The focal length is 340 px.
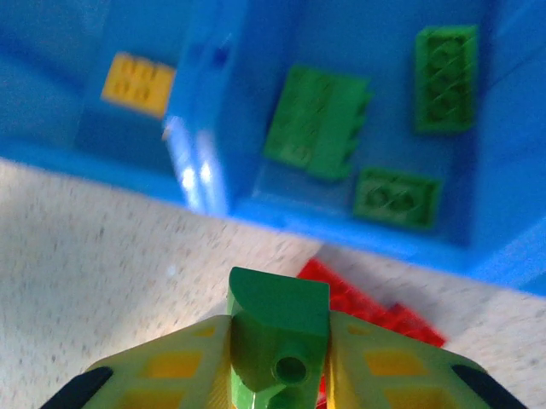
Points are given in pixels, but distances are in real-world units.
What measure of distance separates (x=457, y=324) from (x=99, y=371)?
22.9 centimetres

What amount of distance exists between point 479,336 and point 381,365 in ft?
0.645

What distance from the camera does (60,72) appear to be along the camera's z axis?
0.758 feet

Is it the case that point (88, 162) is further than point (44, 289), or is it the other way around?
point (44, 289)

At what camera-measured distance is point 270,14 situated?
169 mm

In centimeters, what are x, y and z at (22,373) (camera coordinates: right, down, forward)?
(-19.7, 13.0, 25.9)

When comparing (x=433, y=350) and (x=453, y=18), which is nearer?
(x=433, y=350)

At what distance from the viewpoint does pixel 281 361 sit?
0.264 feet

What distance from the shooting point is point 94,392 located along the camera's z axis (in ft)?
0.182

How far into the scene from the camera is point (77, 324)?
0.838 feet

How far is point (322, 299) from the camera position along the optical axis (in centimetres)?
8.8

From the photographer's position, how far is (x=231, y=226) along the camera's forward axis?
0.245 m

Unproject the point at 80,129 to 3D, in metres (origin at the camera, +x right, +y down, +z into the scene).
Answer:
(-0.151, -0.061, 0.259)

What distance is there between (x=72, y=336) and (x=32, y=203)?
111 mm

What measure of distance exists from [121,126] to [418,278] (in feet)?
0.802

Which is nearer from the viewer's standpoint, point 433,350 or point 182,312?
point 433,350

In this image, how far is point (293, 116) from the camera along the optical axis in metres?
0.218

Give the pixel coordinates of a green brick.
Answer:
(278, 319)
